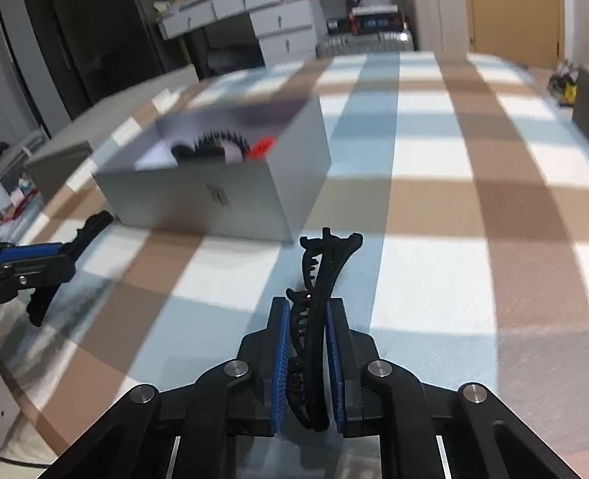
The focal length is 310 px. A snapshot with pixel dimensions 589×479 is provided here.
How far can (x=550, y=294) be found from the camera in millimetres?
123

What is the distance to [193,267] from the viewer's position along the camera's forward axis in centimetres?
20.7

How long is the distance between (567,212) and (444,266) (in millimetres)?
110

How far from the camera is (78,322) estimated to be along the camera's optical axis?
0.19 metres

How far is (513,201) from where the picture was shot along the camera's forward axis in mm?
174

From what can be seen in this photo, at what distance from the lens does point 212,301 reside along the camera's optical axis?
181mm

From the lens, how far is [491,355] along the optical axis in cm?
11.5

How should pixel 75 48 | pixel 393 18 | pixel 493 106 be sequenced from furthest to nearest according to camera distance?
pixel 75 48 > pixel 393 18 > pixel 493 106

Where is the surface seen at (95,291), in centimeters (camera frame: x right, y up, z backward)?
(-16.2, -4.3, -21.4)

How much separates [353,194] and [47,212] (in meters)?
0.43

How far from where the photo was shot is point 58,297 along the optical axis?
221mm

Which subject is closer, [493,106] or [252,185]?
[252,185]

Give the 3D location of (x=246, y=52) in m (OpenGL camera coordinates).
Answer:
(-0.331, 1.219, -1.760)

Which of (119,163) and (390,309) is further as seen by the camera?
(119,163)

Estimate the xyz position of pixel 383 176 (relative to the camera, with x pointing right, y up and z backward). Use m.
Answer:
(0.068, 0.048, -0.227)

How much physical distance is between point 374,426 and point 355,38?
1495 millimetres

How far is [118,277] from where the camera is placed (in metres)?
0.22

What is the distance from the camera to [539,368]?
101mm

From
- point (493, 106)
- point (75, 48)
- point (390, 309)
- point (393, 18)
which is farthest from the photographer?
point (75, 48)

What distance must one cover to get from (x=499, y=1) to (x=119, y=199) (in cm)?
233.4

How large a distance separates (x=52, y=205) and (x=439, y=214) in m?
0.49

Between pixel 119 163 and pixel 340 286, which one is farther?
pixel 119 163

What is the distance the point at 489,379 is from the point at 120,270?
0.848ft
